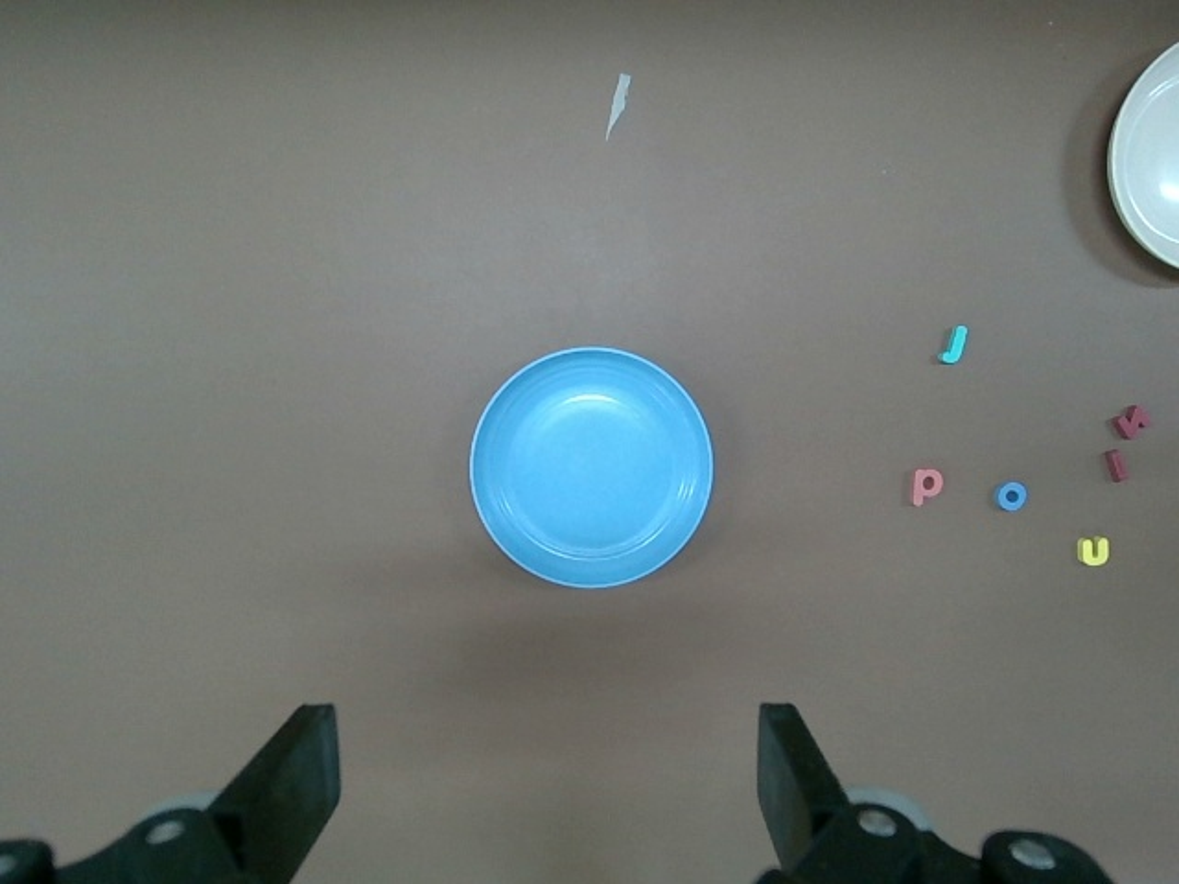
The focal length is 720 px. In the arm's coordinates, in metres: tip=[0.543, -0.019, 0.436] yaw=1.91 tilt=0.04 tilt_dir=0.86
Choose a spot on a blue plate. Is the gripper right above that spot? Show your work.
Blue plate: at (592, 450)
Spot straight below the gripper: (571, 459)
Error right in the picture ≈ 0.017 m
Error up in the picture ≈ 0.007 m
Picture right, in the arm's axes = (cos(yaw), sin(yaw)) = (cos(1.91), sin(1.91)) = (-0.333, 0.943)
Picture up, in the arm's axes = (-sin(yaw), cos(yaw)) = (-0.943, -0.333)
Move = error right × picture right + error up × picture up = 0.017 × (-0.333, 0.943) + 0.007 × (-0.943, -0.333) = (-0.012, 0.014) m
Target = tip + move = (0.543, -0.019) + (-0.012, 0.014) = (0.531, -0.005) m
Length of the move = √((-0.012)² + 0.014²) = 0.018 m
Lined up (within 0.02 m)? 0.018 < 0.02, so yes
